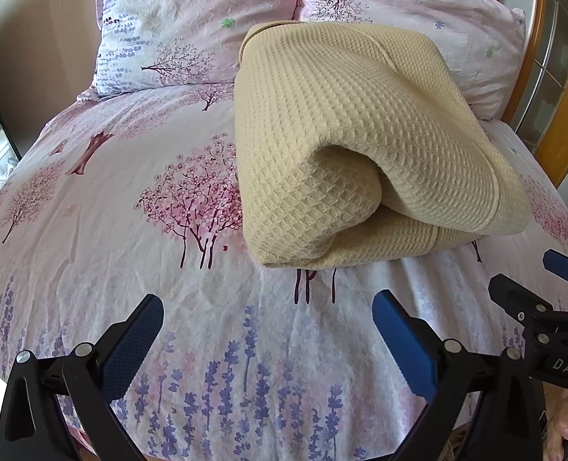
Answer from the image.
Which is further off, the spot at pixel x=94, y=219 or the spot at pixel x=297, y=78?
spot at pixel x=94, y=219
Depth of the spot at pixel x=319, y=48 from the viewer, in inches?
6.6
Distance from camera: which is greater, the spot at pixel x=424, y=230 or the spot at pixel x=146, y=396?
spot at pixel x=424, y=230
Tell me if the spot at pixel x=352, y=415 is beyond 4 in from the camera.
yep
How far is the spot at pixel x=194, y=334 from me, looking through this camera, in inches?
5.8
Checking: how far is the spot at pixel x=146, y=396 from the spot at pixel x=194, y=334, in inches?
2.2
